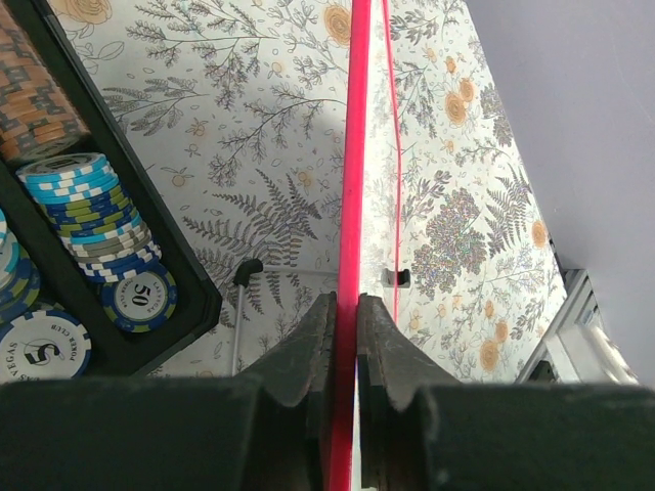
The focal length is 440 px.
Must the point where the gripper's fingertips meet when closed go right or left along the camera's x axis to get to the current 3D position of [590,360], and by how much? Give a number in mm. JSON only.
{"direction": "right", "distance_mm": 123}

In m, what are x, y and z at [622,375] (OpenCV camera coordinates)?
(0.139, 0.061, 0.195)

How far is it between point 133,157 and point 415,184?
0.981 feet

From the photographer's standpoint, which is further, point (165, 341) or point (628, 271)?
point (628, 271)

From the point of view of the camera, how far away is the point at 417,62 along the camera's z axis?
1.618 feet

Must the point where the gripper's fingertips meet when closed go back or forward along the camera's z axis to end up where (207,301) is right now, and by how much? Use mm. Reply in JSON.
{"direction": "forward", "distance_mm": 116}

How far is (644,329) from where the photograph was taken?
0.71 m

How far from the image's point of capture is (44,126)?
0.689 ft

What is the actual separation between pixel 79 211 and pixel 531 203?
58.6 cm

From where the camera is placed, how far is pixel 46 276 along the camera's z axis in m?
0.22

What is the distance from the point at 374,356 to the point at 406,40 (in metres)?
0.48

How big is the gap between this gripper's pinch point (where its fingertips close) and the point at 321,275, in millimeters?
233

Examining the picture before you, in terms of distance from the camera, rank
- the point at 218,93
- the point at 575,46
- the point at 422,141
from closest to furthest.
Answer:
the point at 218,93 < the point at 422,141 < the point at 575,46

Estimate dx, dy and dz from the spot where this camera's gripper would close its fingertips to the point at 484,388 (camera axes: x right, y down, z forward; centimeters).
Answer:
(0.3, -0.9, -11.6)

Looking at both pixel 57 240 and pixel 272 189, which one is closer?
pixel 57 240

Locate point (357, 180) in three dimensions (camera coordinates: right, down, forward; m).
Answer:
(0.009, -0.019, 0.126)

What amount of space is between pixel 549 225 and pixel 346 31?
0.49 meters

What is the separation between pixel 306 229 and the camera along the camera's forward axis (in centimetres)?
37.8

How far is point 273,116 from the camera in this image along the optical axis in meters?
0.37

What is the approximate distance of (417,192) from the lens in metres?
0.47

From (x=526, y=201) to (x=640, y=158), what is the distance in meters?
0.17

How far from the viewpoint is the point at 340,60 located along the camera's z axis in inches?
16.60

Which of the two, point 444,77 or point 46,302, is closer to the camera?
point 46,302

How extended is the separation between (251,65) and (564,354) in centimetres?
30.7

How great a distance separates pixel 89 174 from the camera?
0.728 feet

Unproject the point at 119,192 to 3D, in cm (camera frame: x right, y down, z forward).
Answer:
(-10.6, -2.7, 23.3)

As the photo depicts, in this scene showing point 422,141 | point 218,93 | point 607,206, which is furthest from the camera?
point 607,206
